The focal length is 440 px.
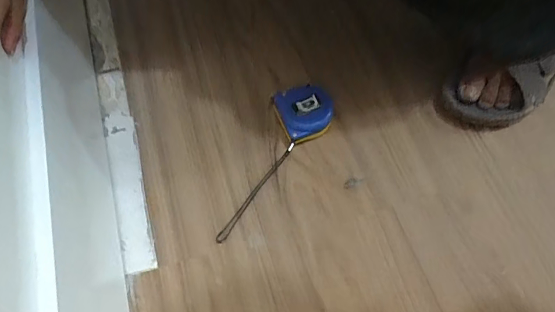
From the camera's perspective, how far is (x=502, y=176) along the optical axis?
55.2 cm

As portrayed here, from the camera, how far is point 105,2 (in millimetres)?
636

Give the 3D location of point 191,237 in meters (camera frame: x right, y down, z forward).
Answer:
(-0.096, 0.090, 0.492)

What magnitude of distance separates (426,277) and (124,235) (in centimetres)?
33.9

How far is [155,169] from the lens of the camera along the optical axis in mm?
525

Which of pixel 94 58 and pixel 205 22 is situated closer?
pixel 94 58

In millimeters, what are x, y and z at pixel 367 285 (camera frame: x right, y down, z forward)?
(99, 141, 483)

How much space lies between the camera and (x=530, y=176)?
558 millimetres

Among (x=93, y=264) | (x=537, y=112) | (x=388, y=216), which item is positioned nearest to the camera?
(x=93, y=264)

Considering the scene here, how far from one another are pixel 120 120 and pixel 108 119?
15mm

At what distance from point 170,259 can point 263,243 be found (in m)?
0.103

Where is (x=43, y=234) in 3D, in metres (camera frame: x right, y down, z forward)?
(-0.179, 0.060, 0.338)

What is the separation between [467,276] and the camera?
19.18 inches

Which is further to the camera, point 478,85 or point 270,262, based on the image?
point 478,85

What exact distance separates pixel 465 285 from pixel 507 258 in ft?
0.199

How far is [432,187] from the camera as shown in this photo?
528mm

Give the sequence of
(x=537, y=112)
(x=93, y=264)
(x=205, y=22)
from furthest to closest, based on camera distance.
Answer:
(x=205, y=22) > (x=537, y=112) > (x=93, y=264)

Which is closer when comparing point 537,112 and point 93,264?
point 93,264

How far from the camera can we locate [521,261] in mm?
496

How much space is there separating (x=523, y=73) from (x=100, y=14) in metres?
0.570

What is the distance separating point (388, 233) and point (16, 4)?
0.430 meters

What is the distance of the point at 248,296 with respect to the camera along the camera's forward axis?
46.8 cm

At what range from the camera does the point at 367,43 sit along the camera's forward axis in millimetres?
740
